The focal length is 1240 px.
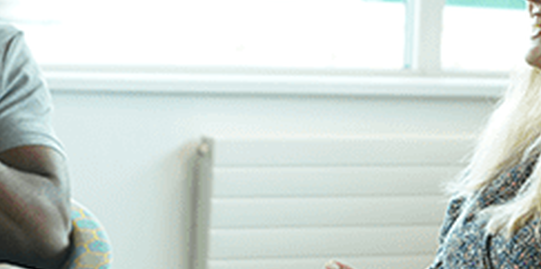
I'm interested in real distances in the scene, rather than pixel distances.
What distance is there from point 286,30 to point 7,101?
157 centimetres

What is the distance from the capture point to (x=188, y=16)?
3.56 meters

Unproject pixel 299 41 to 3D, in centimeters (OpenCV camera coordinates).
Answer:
(9, -28, 370)

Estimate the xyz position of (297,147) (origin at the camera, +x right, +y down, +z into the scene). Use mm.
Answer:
(71, 36, 3384)

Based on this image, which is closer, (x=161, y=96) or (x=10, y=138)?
(x=10, y=138)

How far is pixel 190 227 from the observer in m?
3.39

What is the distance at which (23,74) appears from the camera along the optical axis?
225 centimetres

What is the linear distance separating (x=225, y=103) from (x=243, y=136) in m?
0.11

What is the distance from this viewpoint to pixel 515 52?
394cm

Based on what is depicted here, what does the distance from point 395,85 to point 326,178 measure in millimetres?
362

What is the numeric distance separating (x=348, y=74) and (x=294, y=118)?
314 mm

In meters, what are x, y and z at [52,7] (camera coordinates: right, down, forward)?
(-0.60, -0.35, 3.38)

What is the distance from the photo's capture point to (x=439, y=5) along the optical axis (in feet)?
12.4

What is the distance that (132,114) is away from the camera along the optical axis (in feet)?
10.8

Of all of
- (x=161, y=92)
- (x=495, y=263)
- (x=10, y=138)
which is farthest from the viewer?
(x=161, y=92)

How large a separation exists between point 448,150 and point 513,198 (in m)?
1.73

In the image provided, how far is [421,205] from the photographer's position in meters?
3.57

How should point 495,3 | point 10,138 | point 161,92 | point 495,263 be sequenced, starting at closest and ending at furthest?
point 495,263
point 10,138
point 161,92
point 495,3

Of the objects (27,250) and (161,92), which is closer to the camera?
(27,250)

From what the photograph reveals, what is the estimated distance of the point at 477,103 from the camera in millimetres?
3708

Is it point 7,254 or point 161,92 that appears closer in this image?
point 7,254

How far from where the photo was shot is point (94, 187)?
10.7 ft

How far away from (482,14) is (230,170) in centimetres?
106
